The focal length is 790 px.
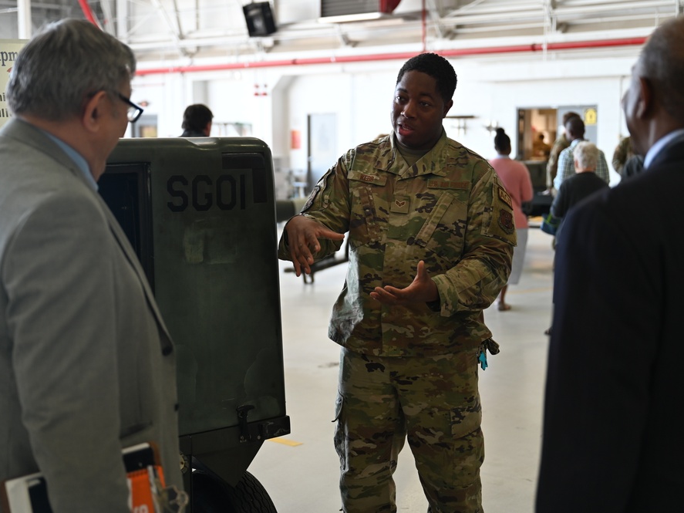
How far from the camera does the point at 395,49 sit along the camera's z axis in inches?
592

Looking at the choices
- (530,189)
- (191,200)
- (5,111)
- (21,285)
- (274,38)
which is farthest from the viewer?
(274,38)

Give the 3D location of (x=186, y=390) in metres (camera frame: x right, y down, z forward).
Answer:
(-0.44, 0.38, 2.24)

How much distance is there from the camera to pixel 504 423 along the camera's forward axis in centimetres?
447

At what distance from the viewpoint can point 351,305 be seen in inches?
96.2

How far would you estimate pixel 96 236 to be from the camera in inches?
49.8

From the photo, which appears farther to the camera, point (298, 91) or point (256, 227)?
point (298, 91)

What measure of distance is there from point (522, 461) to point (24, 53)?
3.25 metres

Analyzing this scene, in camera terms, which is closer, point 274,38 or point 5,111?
point 5,111

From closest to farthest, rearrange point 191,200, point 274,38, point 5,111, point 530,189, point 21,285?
point 21,285 < point 191,200 < point 5,111 < point 530,189 < point 274,38

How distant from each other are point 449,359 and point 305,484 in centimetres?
157

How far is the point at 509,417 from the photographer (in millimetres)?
4574

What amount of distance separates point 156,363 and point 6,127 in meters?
0.49

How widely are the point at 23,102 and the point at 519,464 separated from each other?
317 centimetres

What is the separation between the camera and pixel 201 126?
5684 mm

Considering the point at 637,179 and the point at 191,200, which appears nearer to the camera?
the point at 637,179

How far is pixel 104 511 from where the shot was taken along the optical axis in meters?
1.26

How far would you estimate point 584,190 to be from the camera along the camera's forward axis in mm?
5820

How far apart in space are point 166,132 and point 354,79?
5.03 meters

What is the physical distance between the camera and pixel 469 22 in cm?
1435

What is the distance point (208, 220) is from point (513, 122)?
43.7 feet

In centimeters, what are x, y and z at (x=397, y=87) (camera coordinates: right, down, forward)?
(17, -52, 241)

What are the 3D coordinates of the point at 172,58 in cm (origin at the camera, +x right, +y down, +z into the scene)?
(-390, -456, 1813)
